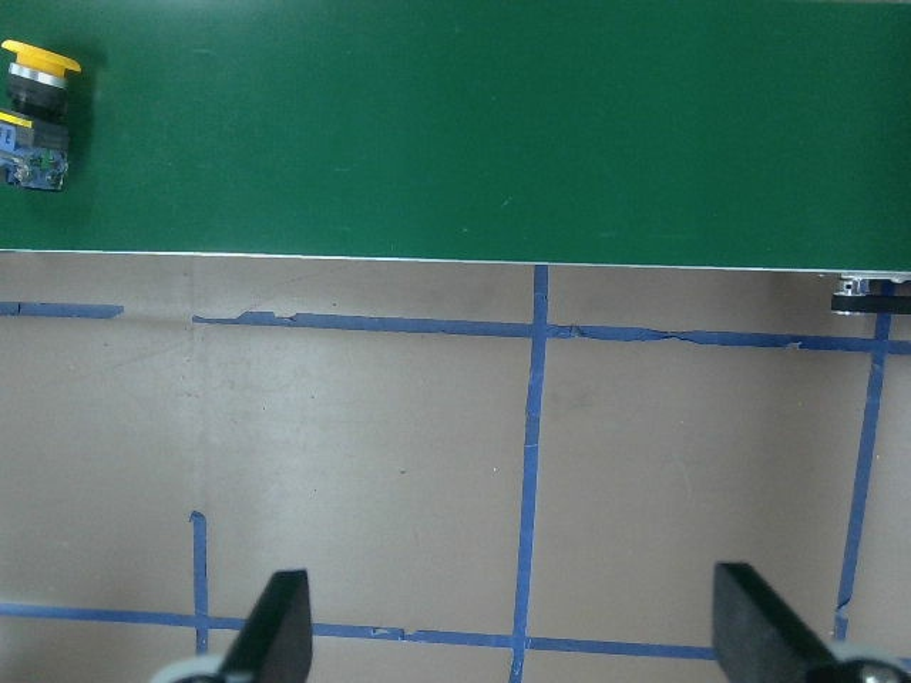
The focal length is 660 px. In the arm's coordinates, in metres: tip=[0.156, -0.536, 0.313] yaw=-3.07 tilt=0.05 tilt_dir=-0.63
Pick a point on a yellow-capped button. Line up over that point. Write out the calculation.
Yellow-capped button: at (33, 57)
Spot straight below the gripper: (495, 392)
Error right in the image ~ -0.252 m
Error up in the image ~ 0.207 m
Image right, in the arm's axes = (cos(yaw), sin(yaw)) = (cos(-3.07), sin(-3.07)) = (-0.997, -0.072)
Image up, in the arm's axes = (-sin(yaw), cos(yaw)) = (0.072, -0.997)
Move = error right * image right + error up * image up = -0.252 * (-0.997, -0.072) + 0.207 * (0.072, -0.997) = (0.266, -0.188) m
Target = tip + move = (0.156, -0.536) + (0.266, -0.188) = (0.422, -0.724) m
Distance to move = sqrt(0.266**2 + (-0.188)**2) = 0.326 m
Lined up before moving (within 0.02 m)? 0.326 >= 0.02, so no
